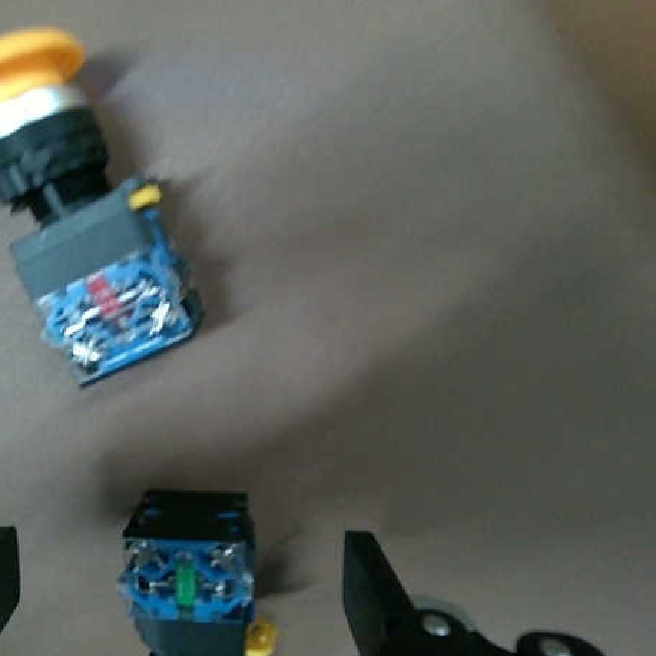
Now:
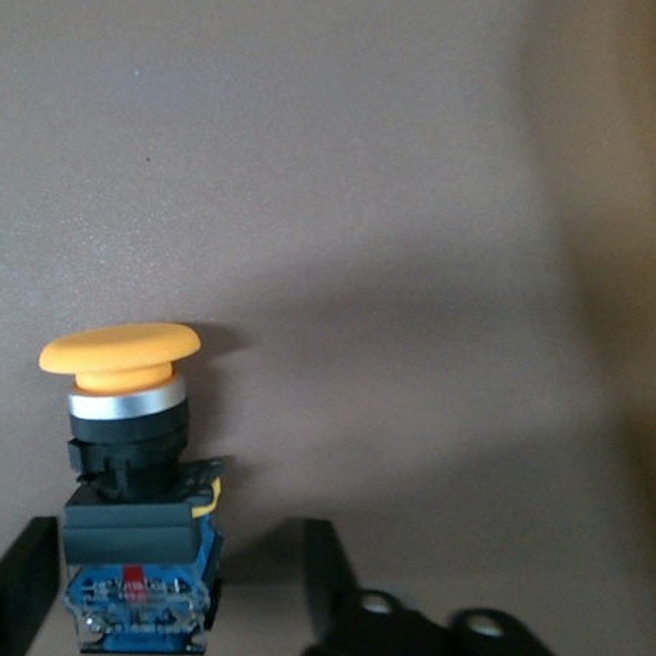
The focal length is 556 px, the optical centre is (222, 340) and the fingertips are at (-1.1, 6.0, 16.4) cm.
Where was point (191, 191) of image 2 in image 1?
out of view
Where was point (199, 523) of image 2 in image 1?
[145, 222]
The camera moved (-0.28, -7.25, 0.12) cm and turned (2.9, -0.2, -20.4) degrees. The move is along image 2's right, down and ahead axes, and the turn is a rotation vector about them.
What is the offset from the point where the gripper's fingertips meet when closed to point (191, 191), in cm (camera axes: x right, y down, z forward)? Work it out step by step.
In image 1: out of view, so can't triangulate
Estimated depth: about 15.0 cm
Right of the camera = (x - centre x) * depth / focal length = (191 - 222) * 15.0 / 556 = -0.8 cm
Down from the camera = (y - centre y) * depth / focal length = (191 - 340) * 15.0 / 556 = -4.0 cm
Offset = (right, down, depth) - fingertips = (-0.8, -4.0, 15.0) - (-1.1, 6.0, 16.4) = (0.3, -10.0, -1.4) cm
If I closed now, would that point be between the fingertips? no
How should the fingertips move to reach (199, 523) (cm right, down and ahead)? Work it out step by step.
In image 1: (145, 222)
Lens distortion: small
Without the rotation = (145, 222) rotated by (-2.9, 0.2, 20.4) degrees = (188, 232)
Shift in y = 232 - 523 = -291 px
Pixels from centre = 232 - 340 = -108 px
Depth = (focal length * move down - pixels from centre * move ahead) / shift = (556 * (-7.25) - (-108) * 0.12) / (-291) = (-4031 - (-12.96)) / (-291) = -4018.04 / (-291) = 13.8 cm
Right of the camera = (x - centre x) * depth / focal length = (199 - 222) * 13.8 / 556 = -0.6 cm
Down from the camera = (y - centre y) * depth / focal length = (523 - 340) * 13.8 / 556 = 4.5 cm
Offset = (right, down, depth) - fingertips = (-0.6, 4.5, 13.8) - (-1.1, 6.0, 16.4) = (0.5, -1.5, -2.6) cm
If I closed now, would that point be between the fingertips? maybe
